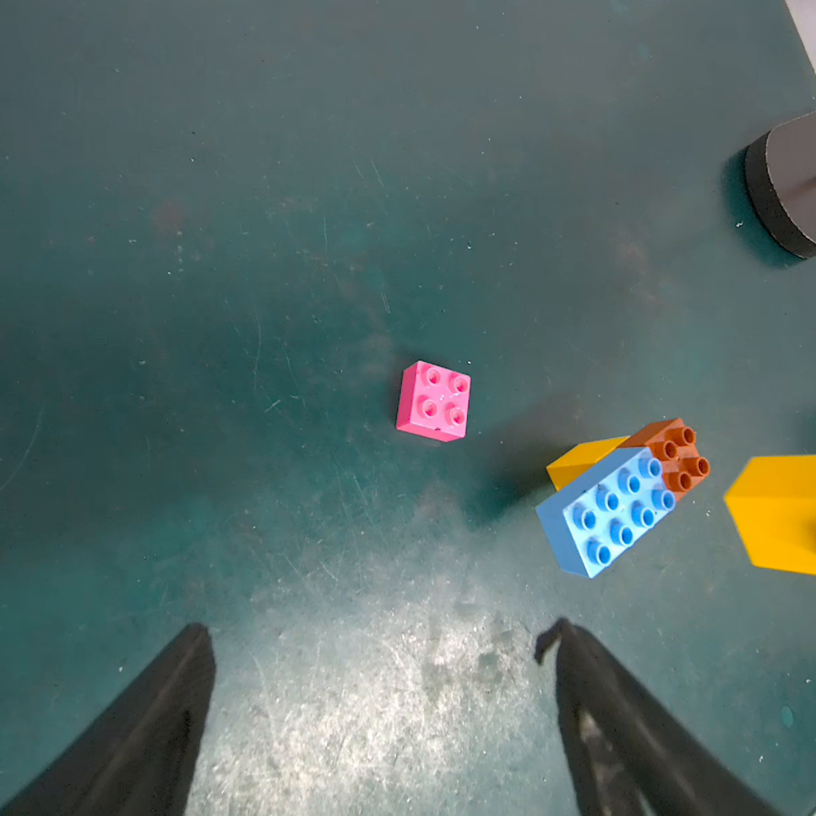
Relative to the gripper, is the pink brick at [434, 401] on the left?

no

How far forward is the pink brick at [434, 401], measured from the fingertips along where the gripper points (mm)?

140mm

